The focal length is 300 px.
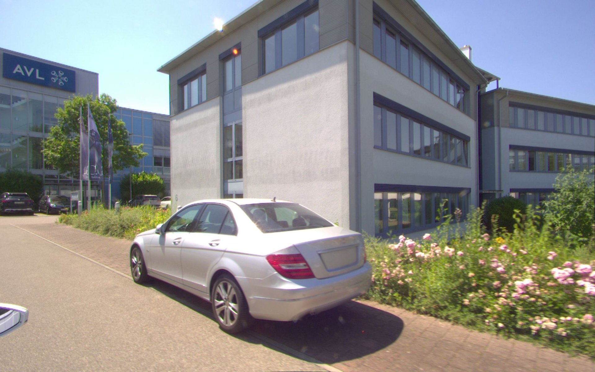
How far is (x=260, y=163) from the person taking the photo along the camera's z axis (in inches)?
510

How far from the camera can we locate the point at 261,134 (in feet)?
42.3

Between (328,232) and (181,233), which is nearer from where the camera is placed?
(328,232)

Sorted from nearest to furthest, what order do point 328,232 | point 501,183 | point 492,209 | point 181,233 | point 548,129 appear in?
1. point 328,232
2. point 181,233
3. point 492,209
4. point 501,183
5. point 548,129

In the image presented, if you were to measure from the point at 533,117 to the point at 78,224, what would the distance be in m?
33.3

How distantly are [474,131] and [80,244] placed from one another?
22.2 m

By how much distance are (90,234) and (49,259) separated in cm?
458

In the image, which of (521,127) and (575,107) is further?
(575,107)

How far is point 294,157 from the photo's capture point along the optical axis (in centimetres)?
1152

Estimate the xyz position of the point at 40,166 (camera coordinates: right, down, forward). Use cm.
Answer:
(-2824, -267, 3338)

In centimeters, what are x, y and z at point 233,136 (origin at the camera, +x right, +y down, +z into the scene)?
(-308, -253, 1461)

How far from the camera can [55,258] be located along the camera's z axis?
23.5 ft

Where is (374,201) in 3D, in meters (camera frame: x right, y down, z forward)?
(2.75, 0.33, 10.88)

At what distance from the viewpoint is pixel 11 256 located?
7.37 meters

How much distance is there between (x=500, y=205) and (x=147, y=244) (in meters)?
20.0

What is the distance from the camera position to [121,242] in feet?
31.1

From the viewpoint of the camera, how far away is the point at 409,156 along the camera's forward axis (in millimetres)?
12979

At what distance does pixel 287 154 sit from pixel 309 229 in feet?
27.6

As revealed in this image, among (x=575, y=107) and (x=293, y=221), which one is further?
(x=575, y=107)

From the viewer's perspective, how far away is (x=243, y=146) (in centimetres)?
1366

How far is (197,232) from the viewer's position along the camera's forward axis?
386 cm

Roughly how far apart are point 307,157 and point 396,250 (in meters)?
5.01

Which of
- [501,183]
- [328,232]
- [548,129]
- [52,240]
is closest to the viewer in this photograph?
[328,232]
